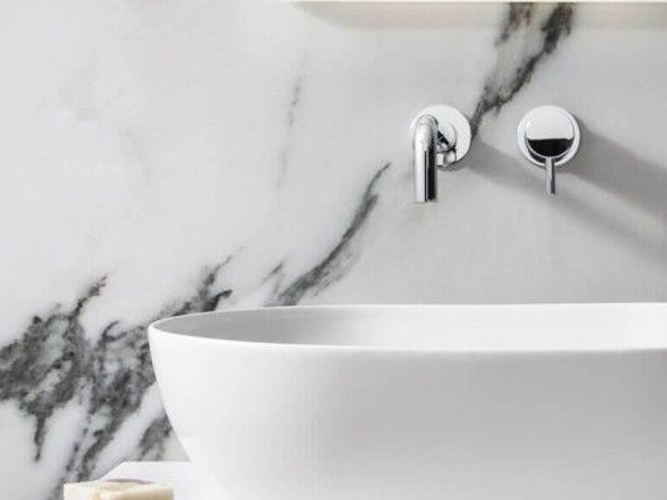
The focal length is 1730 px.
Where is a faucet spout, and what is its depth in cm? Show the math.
Location: (437, 147)
Opposite edges: (420, 201), (450, 107)
Size in pixels = sqrt((450 - 420)^2 + (201 - 107)^2) = 99 px
Physical size ≈ 9.5 cm
Distance from the camera = focal length * physical size / size in pixels = 1730 * 9.5 / 99 = 166.0 cm
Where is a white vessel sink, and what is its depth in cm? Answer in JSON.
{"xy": [499, 416], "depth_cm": 127.0}
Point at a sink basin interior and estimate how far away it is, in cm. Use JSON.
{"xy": [508, 326], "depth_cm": 162.3}
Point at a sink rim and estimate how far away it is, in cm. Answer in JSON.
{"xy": [471, 349], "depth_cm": 137.1}
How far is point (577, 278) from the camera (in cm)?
169.3
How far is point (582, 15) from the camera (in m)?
1.679
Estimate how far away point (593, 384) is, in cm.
126.6
